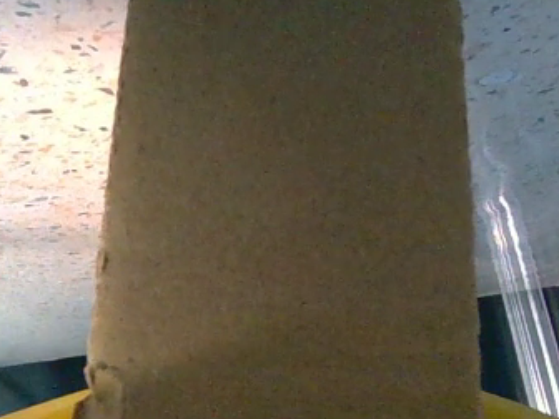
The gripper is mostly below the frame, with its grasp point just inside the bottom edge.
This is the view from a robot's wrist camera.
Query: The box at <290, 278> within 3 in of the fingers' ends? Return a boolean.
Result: true
